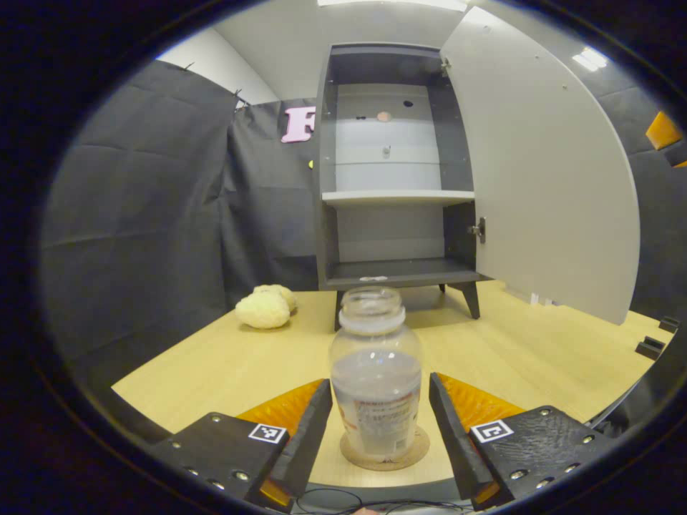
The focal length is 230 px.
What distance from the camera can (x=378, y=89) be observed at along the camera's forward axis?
67.5 centimetres

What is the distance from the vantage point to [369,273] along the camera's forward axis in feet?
1.774

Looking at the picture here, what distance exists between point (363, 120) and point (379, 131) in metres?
0.079

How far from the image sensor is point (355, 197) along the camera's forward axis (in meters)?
0.455

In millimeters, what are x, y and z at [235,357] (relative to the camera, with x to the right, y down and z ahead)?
(-240, 240, 408)

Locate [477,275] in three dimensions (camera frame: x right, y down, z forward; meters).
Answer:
(0.297, 0.047, 0.444)

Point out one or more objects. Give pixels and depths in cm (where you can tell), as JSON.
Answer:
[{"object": "light wooden table", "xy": [524, 350], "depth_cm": 30.1}, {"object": "round cork coaster", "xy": [416, 452]}]

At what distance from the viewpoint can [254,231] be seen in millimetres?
1137

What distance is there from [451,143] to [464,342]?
0.616 m

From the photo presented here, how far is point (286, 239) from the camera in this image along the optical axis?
3.730ft

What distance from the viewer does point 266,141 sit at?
1151mm

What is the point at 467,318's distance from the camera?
49.9 centimetres

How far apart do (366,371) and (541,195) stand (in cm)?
35.1

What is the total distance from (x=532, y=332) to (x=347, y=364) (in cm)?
48.9

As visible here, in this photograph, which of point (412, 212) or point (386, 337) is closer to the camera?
point (386, 337)

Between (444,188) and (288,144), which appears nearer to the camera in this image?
(444,188)

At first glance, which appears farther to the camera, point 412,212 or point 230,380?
point 412,212

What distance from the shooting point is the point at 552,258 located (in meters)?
0.219
